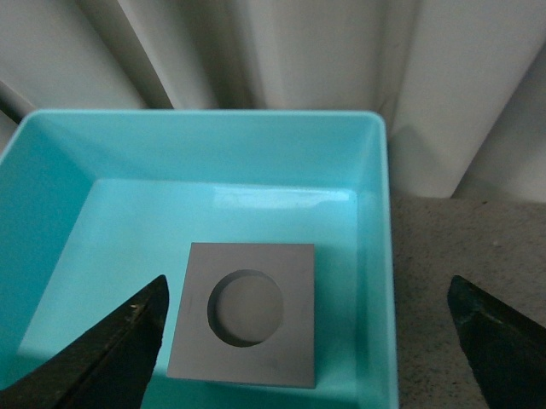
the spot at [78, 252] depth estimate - 34.6 cm.
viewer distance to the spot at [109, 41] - 26.1 cm.
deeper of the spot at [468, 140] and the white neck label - White neck label not visible.
